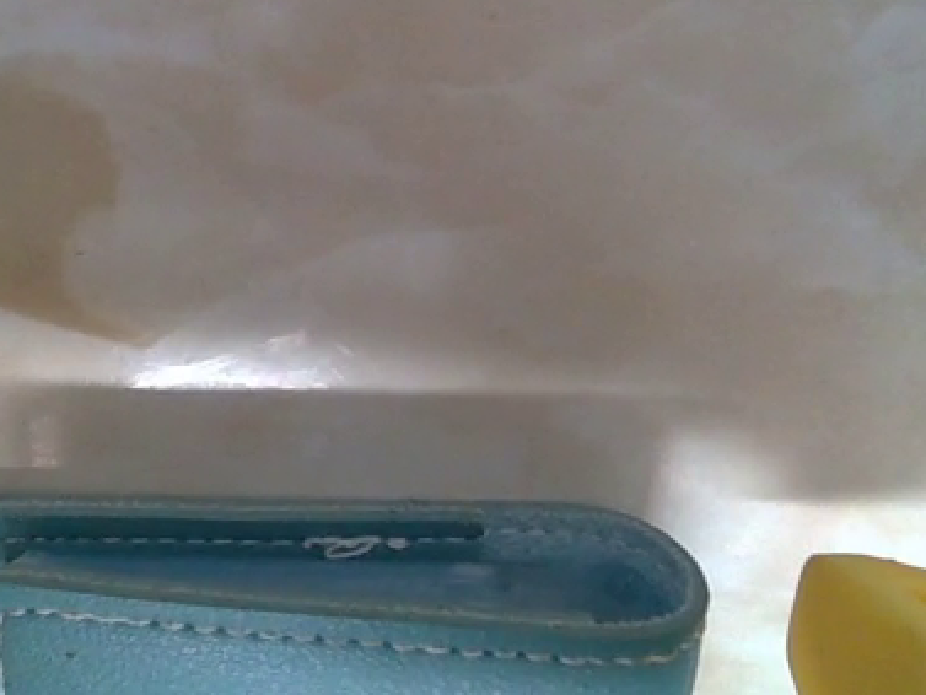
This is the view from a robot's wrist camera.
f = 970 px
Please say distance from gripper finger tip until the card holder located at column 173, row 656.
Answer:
2.0 cm
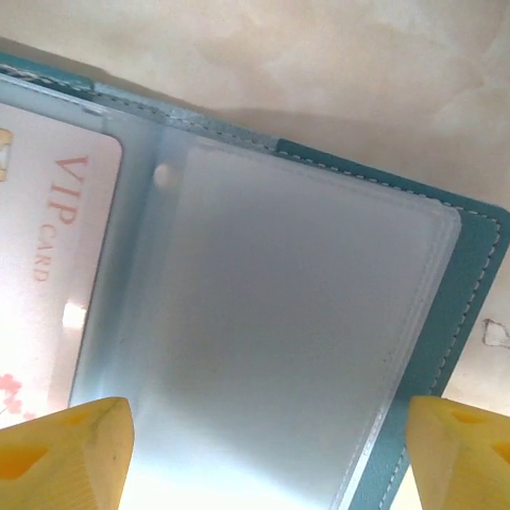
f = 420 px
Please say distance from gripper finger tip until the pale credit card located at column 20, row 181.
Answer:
7.6 cm
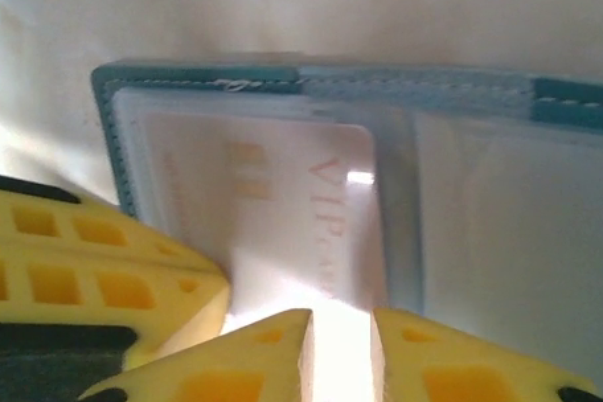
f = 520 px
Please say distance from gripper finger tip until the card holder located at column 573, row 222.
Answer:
4.4 cm
